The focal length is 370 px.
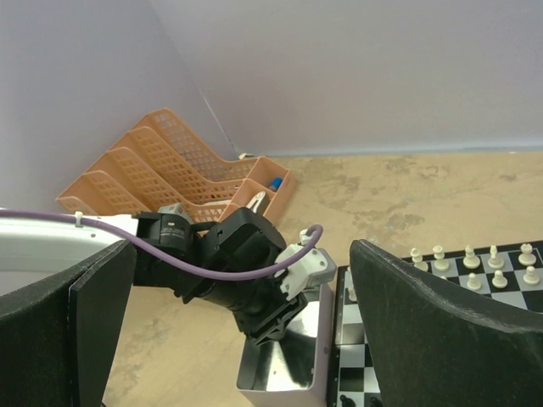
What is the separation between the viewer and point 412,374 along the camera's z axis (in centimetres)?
9.7

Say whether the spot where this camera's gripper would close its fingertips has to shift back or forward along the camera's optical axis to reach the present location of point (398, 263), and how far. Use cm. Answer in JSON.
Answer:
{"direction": "back", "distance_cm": 3.5}

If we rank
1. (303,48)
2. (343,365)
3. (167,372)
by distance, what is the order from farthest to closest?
1. (303,48)
2. (167,372)
3. (343,365)

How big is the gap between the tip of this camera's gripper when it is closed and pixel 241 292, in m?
0.300

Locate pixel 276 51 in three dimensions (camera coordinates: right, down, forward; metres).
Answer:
(0.009, -0.335, 0.818)

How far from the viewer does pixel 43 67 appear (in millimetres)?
734

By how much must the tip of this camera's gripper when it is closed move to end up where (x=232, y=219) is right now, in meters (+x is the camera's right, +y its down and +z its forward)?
(-0.032, 0.000, 0.263)

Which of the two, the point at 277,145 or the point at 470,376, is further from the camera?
the point at 277,145

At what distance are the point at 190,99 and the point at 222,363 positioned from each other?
2.356 ft

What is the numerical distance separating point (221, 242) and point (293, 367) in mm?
215

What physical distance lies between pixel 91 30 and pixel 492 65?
80.3 cm

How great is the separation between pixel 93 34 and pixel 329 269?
2.458 feet

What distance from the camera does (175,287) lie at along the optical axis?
392 millimetres

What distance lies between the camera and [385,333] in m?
0.114

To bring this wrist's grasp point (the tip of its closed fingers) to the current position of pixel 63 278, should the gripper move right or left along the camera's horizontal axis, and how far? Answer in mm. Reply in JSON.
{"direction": "left", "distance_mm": 44}

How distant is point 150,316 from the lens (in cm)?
74.8

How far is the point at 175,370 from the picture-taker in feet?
2.023

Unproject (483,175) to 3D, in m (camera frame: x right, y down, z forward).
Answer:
(0.362, -0.047, 0.656)

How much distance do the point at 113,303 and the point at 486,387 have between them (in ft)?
0.348

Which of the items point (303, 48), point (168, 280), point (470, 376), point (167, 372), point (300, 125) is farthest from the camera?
point (300, 125)

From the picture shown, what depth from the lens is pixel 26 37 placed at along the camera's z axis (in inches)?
27.80

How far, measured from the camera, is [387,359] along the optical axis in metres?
0.114

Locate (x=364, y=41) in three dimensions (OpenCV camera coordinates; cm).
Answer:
(17.2, -30.3, 70.4)

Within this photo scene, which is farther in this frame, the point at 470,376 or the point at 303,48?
the point at 303,48

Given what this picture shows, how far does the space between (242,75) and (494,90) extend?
541mm

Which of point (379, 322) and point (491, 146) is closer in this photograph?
point (379, 322)

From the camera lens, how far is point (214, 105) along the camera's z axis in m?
1.058
